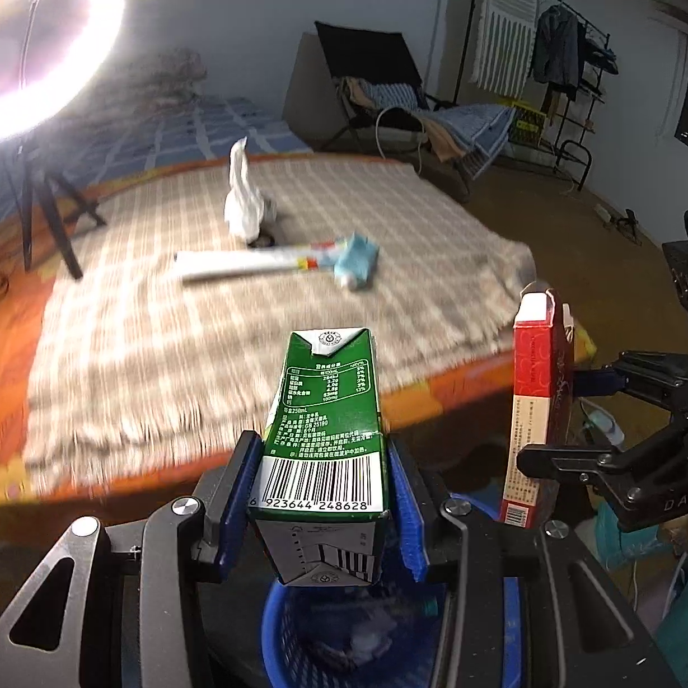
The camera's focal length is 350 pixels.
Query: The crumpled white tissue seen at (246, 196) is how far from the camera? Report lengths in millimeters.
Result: About 344 mm.
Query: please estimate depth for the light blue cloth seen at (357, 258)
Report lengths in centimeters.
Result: About 38.4 cm.
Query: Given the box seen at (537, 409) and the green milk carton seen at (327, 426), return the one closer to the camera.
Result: The green milk carton.
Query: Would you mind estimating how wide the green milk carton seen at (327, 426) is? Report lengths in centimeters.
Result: About 4.0 cm.
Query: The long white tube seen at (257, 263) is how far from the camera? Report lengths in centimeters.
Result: About 36.5 cm.
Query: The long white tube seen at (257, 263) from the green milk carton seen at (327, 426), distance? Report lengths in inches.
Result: About 11.2 in.
